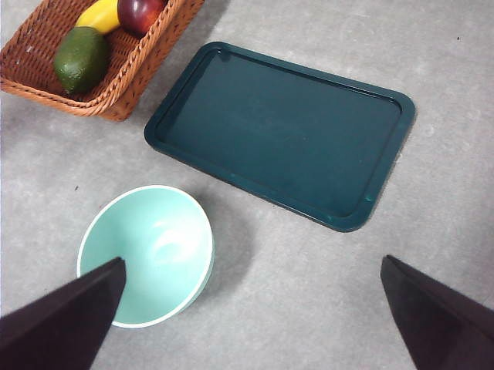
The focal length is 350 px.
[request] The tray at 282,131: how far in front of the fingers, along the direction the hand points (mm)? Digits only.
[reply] 267
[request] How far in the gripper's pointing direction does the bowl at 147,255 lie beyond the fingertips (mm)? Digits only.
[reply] 191
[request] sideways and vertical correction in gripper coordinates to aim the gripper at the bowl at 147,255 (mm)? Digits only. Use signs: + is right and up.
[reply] [-104, -118]
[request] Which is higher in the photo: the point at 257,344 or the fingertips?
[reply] the fingertips
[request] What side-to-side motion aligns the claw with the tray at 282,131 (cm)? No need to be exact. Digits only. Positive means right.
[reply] +3
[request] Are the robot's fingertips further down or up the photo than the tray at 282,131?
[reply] down
